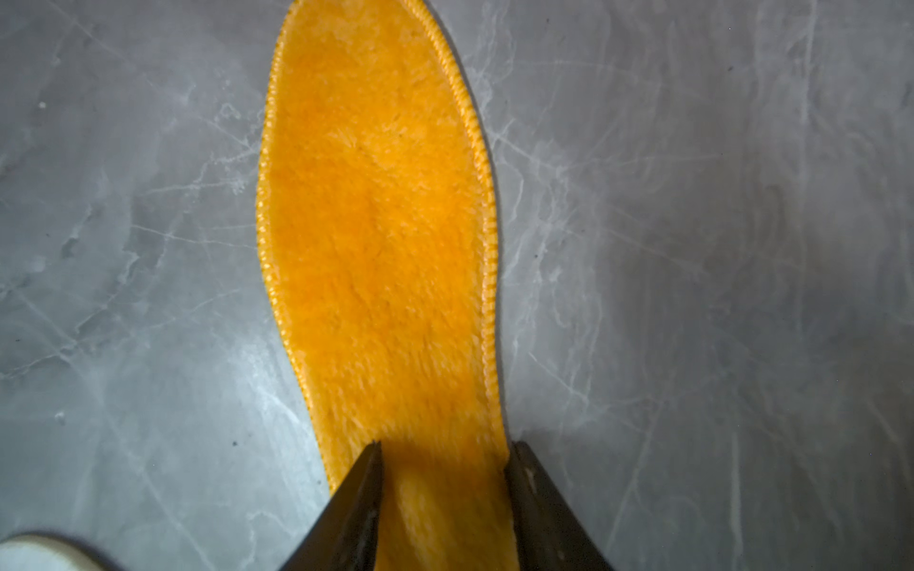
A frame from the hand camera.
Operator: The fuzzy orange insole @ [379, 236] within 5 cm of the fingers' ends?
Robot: nope
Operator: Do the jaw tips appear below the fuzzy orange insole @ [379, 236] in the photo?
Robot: yep
